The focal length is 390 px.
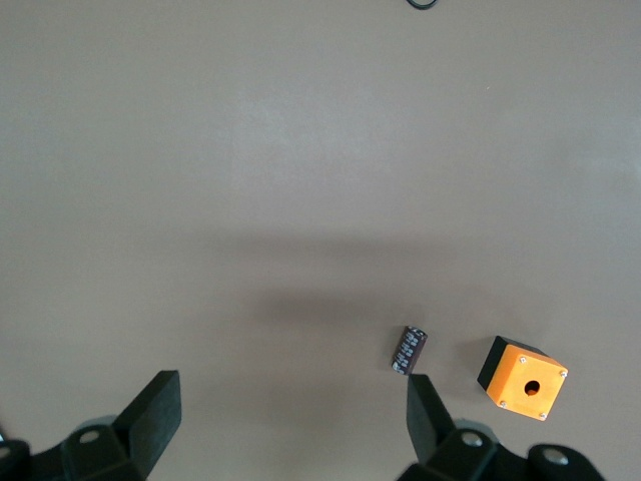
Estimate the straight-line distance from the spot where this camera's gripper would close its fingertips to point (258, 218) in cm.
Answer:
37.1

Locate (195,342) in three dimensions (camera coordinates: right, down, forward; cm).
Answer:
(-17.8, 14.0, 54.2)

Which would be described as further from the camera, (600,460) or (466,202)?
(600,460)

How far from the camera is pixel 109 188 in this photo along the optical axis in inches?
19.84

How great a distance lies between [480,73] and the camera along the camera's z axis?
49.4 centimetres

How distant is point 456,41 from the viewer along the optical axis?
1.597ft

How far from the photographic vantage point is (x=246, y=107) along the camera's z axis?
49.3cm

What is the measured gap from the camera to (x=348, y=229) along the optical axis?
52.2 centimetres

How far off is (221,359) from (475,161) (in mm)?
441

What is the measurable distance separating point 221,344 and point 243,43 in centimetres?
39.8

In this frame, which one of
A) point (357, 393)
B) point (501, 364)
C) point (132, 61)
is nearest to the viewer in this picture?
point (132, 61)

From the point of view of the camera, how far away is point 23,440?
55.2 cm

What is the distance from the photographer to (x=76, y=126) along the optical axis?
0.490m

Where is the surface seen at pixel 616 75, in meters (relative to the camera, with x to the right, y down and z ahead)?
(0.381, -0.216, 0.499)

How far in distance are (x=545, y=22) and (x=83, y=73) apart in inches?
23.03

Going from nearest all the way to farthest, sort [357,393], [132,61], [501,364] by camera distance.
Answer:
[132,61] < [501,364] < [357,393]

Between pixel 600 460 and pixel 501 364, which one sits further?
pixel 600 460

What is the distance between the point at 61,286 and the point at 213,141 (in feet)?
0.944

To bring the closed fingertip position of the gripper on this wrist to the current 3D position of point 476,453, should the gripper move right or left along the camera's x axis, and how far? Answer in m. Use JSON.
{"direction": "right", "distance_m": 0.050}

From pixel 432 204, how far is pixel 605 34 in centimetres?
30.5

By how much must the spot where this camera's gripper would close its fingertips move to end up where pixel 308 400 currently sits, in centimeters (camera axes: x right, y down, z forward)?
(-1.0, 17.0, 39.8)

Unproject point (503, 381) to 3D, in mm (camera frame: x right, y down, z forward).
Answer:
(236, 182, 504)

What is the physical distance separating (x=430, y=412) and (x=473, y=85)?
482 mm

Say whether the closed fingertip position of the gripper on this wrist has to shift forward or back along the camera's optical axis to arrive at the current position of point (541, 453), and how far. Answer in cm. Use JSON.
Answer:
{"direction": "back", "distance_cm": 6.5}

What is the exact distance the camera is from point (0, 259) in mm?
514

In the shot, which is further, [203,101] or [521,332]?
[521,332]

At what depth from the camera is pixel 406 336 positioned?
0.537 metres
